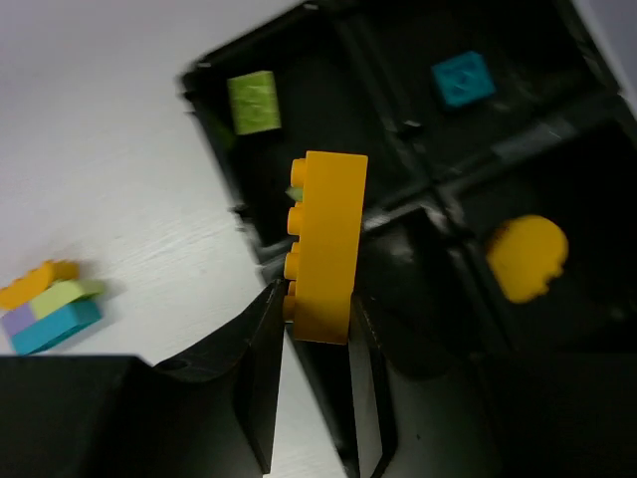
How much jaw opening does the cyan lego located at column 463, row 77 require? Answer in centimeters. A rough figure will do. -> 4 cm
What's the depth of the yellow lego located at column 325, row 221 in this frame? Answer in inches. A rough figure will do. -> 5 in
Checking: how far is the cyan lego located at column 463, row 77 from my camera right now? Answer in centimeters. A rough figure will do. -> 29 cm
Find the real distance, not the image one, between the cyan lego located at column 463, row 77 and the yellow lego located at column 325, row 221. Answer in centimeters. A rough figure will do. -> 22 cm
